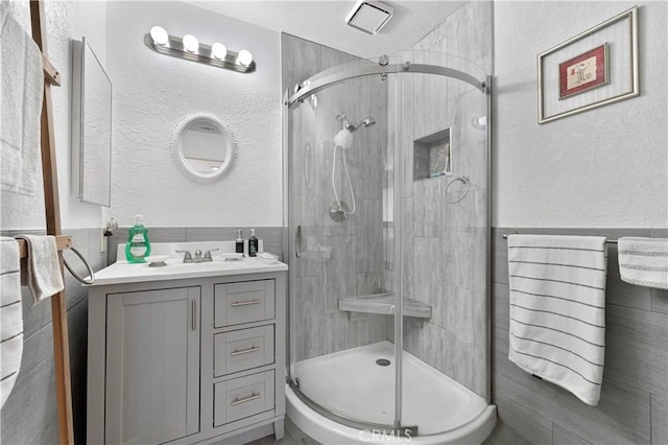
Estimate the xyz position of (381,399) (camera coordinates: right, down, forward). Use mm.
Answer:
(244, 910, 1482)

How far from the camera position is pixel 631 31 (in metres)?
1.06

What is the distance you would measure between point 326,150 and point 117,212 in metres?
1.24

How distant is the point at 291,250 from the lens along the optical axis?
1.82 metres

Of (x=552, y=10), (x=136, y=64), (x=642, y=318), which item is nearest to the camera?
(x=642, y=318)

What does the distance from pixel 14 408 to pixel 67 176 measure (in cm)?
82

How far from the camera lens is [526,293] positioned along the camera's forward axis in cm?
131

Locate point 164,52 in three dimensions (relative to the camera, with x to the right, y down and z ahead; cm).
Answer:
(-102, -102, 174)

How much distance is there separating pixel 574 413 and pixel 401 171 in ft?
4.27

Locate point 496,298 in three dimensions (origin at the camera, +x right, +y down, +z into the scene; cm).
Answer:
(87, 41, 155)

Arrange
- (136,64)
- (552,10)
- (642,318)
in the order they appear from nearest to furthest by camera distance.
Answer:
(642,318), (552,10), (136,64)

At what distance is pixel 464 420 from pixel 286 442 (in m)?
0.90

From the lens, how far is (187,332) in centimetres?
127

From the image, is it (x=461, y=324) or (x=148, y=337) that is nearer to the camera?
(x=148, y=337)

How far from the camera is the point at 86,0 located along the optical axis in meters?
1.38

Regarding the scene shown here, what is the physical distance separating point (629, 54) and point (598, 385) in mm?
1233

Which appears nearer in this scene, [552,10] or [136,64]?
[552,10]

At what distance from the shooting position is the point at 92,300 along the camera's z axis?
1.13m

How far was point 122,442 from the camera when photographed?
1.16m

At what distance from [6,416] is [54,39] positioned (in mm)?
1223

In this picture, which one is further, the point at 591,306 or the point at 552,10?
the point at 552,10

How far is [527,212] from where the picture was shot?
1.42m

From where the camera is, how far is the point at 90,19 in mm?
1426
